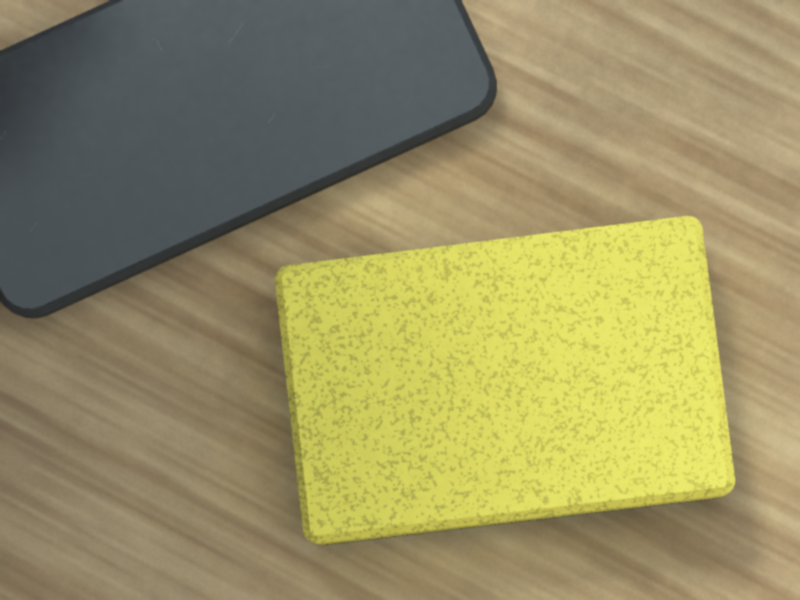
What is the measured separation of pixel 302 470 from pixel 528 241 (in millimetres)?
82

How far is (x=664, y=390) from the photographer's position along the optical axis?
0.73 m

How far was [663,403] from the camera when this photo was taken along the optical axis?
2.391ft

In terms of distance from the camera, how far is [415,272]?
0.74 meters

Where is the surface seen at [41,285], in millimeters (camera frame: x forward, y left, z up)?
(759, 94, 4)

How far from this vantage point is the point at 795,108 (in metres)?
0.76

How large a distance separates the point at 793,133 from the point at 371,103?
111 mm

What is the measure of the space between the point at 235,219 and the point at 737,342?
135 mm

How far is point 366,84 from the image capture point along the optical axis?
2.491 ft

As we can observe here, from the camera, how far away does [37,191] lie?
29.97 inches

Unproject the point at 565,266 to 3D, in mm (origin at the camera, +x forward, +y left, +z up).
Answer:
(734, -42, 9)

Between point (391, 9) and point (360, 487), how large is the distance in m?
0.13

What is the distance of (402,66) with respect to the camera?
2.491 ft

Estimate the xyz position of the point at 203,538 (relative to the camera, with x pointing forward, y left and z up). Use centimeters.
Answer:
(75.7, 5.2, -6.3)

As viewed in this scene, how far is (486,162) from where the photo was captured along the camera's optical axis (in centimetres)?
76.4

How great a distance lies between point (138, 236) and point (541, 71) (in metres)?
0.12

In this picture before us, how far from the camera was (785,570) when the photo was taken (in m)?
0.75

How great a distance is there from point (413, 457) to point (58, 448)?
99mm
